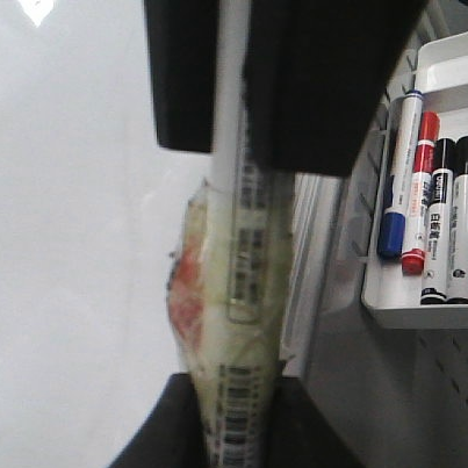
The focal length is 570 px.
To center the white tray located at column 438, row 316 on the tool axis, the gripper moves 4.9 inches right and 3.3 inches down.
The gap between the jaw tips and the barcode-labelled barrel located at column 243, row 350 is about 1.2 inches.
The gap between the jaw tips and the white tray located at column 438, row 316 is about 10.3 inches.
